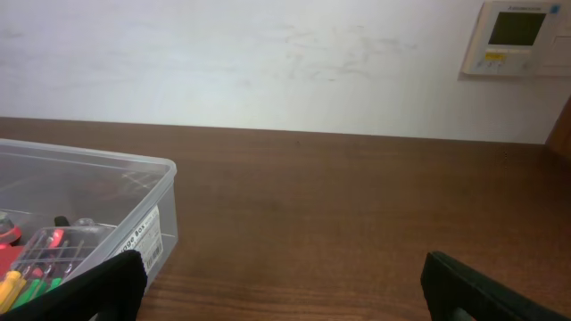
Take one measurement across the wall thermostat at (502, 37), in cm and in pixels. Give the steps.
Actual span ~ 14.2 cm
Edges: (473, 37), (552, 39)
Span in the image = sqrt((552 - 473)**2 + (39 - 37)**2) = 79 px
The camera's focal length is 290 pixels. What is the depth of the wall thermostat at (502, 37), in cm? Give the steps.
Depth = focal length * actual span / span in the image = 290 * 14.2 / 79 = 52.1 cm
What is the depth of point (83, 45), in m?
0.563
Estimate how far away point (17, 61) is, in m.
0.582
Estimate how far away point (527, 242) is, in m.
0.357
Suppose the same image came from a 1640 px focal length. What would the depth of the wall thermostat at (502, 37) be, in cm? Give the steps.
Depth = focal length * actual span / span in the image = 1640 * 14.2 / 79 = 294.8 cm
